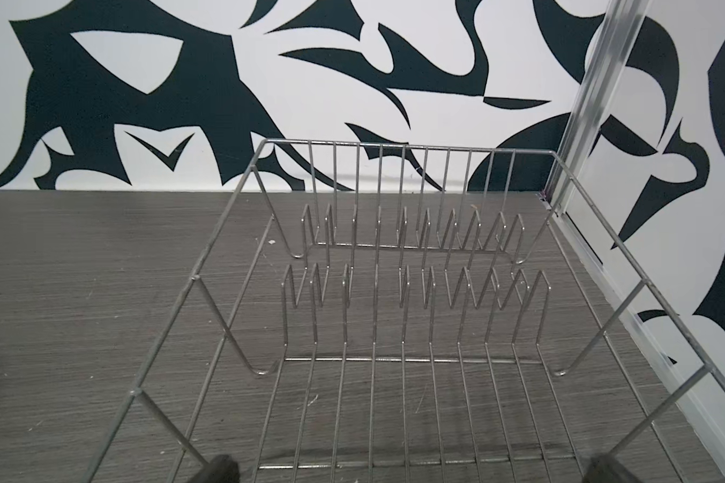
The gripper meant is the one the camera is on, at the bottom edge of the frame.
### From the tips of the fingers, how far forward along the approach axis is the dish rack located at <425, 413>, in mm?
156 mm

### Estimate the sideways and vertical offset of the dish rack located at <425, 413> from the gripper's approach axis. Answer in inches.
0.4 in to the right; 5.9 in down

